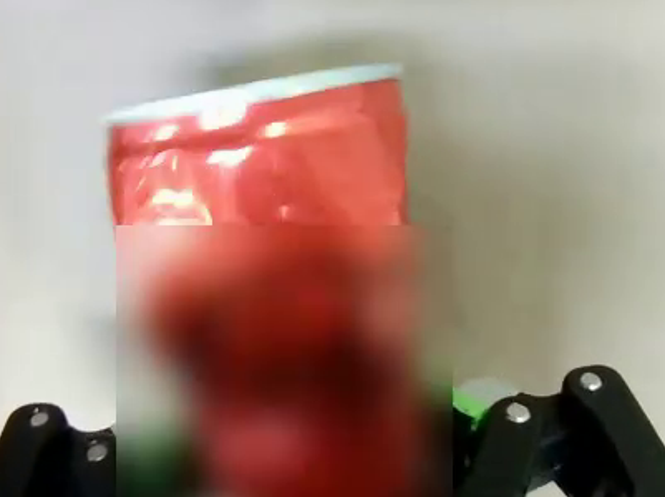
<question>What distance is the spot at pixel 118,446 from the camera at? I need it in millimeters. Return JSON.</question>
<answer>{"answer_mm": 101}</answer>
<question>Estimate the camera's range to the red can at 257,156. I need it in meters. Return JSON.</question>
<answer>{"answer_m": 0.10}</answer>
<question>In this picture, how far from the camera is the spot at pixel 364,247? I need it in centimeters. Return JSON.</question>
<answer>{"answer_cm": 10}</answer>
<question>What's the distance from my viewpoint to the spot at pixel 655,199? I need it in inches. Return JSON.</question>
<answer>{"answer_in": 5}</answer>
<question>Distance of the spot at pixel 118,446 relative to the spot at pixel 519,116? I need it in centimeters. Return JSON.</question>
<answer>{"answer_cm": 11}</answer>
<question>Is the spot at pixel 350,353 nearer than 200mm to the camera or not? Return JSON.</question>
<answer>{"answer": true}</answer>
